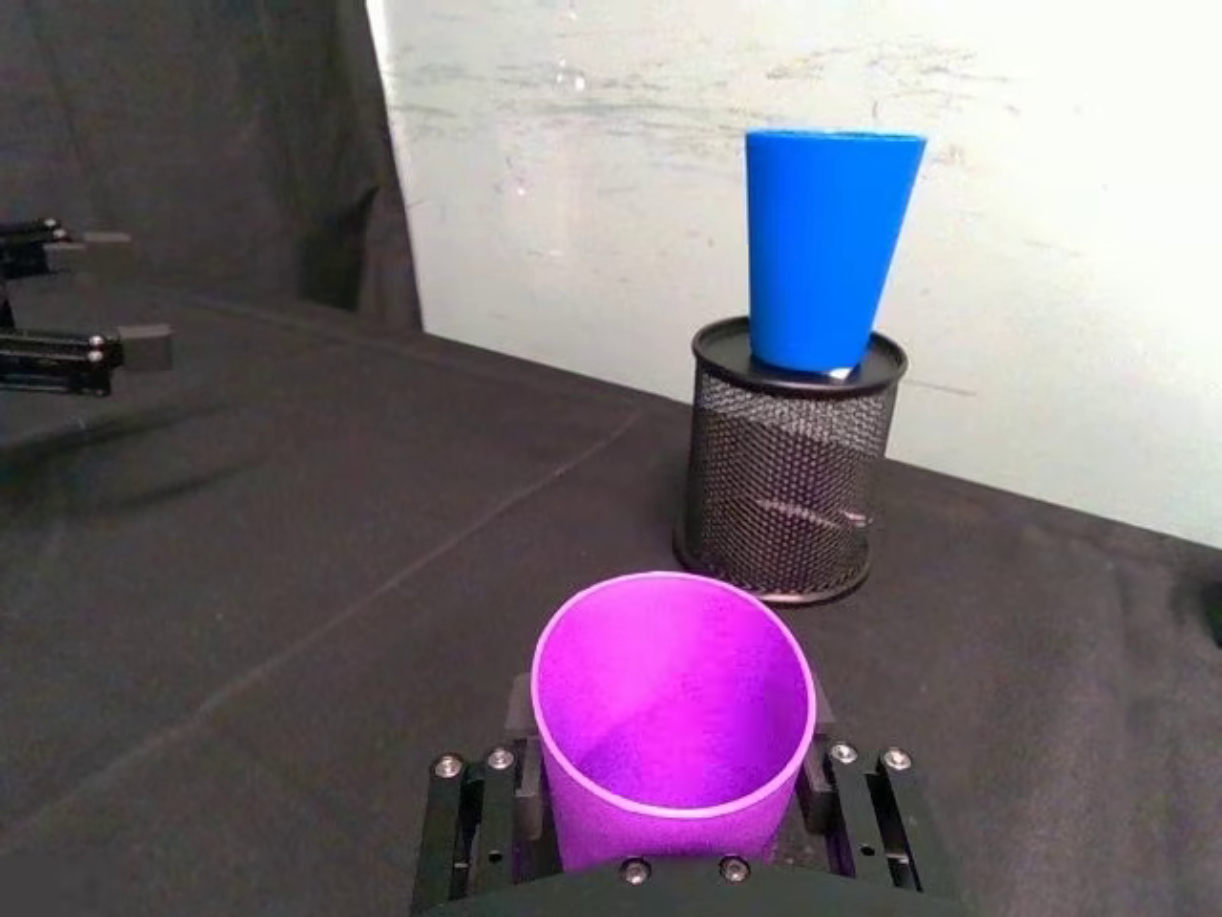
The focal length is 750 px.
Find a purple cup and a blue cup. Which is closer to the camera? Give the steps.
Purple cup: at (673, 688), depth ≈ 16.9 cm
Blue cup: at (829, 191), depth ≈ 25.1 cm
Depths: 16.9 < 25.1
Closer to the camera: purple cup
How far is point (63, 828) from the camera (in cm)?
21.4
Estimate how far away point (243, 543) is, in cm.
34.6
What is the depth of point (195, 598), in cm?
30.8
